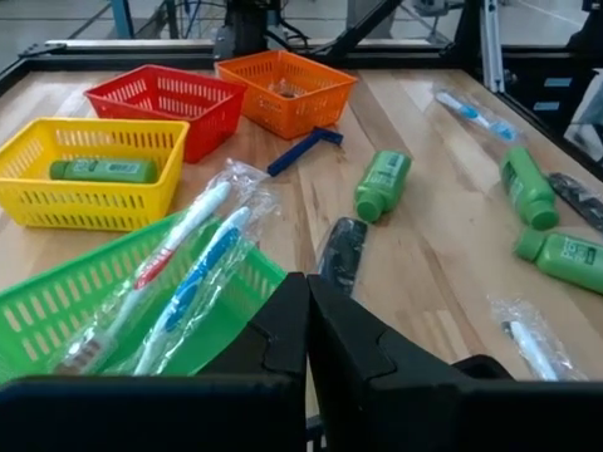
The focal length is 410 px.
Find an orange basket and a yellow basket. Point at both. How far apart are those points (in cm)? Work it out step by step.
Orange basket: at (274, 70), depth ≈ 57.9 cm
Yellow basket: at (45, 202), depth ≈ 32.7 cm
Offset in the image plane ≈ 27.7 cm
Depth offset = 57.9 - 32.7 = 25.2 cm
Straight-line distance = sqrt(offset in the image plane^2 + depth offset^2) = sqrt(27.7^2 + 25.2^2) = 37.4 cm
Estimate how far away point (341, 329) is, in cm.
7.3
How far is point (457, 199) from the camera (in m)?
0.40
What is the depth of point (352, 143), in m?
0.48
